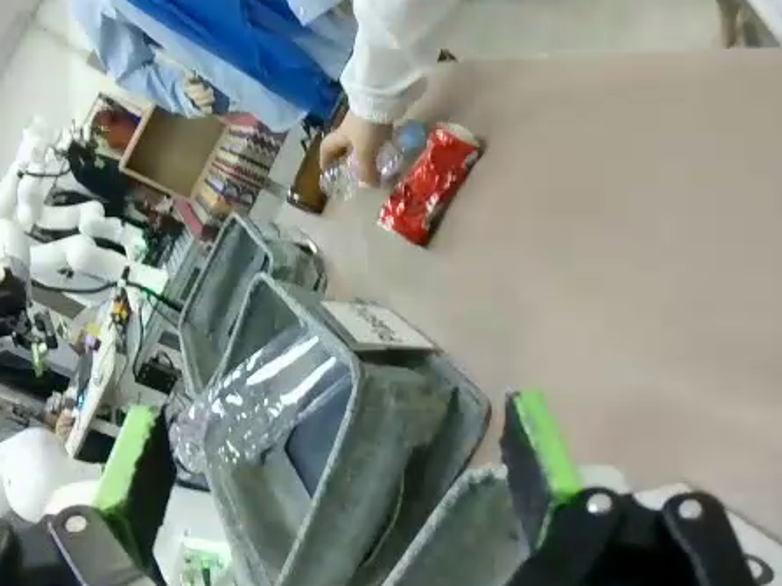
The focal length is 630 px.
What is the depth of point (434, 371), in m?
0.51
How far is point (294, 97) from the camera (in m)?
1.17
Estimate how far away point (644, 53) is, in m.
0.45
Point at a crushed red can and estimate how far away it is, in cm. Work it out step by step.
Position in the image: (415, 207)
Edges: (399, 233), (463, 128)
Size in pixels = √((463 - 399)² + (233 - 128)²) = 123 px
Physical size ≈ 12.1 cm
Distance from the camera = focal length · physical size / size in pixels = 630 · 12.1 / 123 = 62.0 cm
